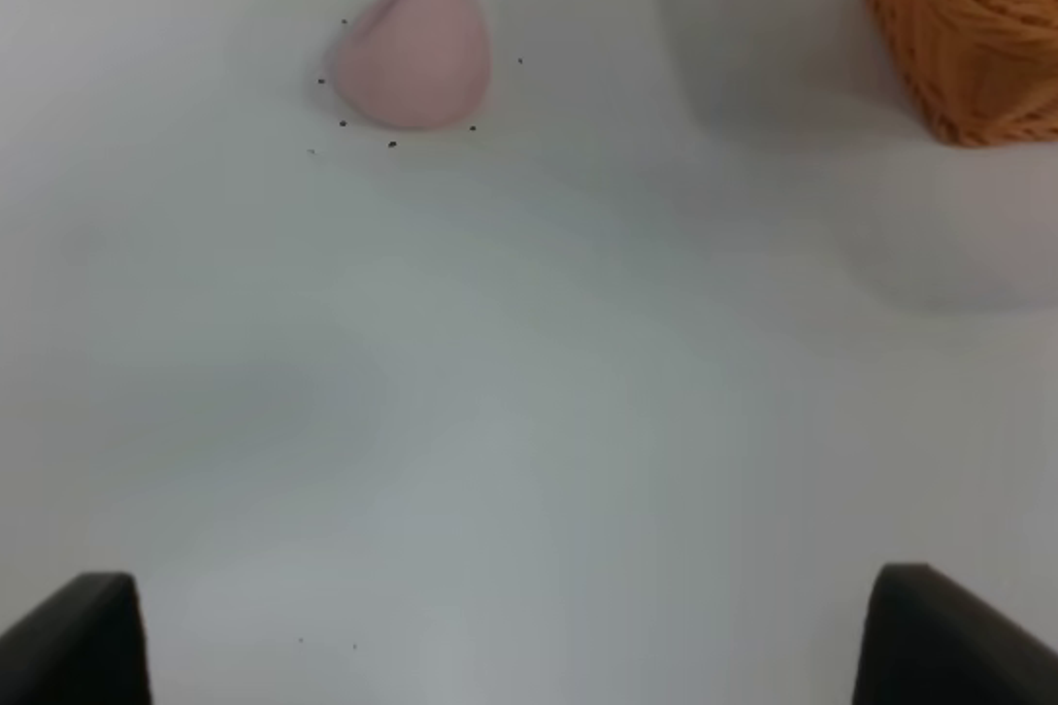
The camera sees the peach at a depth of 45.4 centimeters.
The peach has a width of 6.5 centimeters.
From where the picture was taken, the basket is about 38.6 centimeters away.
